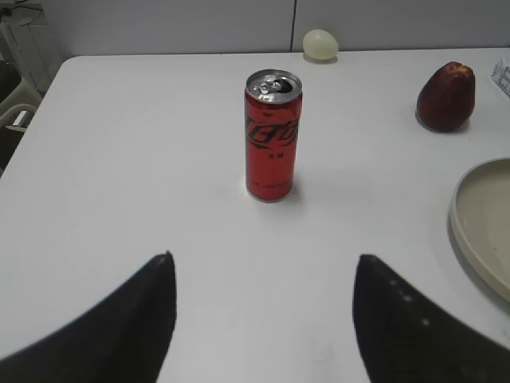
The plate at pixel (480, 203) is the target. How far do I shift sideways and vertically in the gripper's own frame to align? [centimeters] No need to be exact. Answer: right by 23 centimeters, down by 10 centimeters
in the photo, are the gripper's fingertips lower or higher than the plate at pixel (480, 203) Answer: lower
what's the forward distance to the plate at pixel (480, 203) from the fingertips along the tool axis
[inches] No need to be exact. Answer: 11 inches
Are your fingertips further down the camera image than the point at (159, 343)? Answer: no
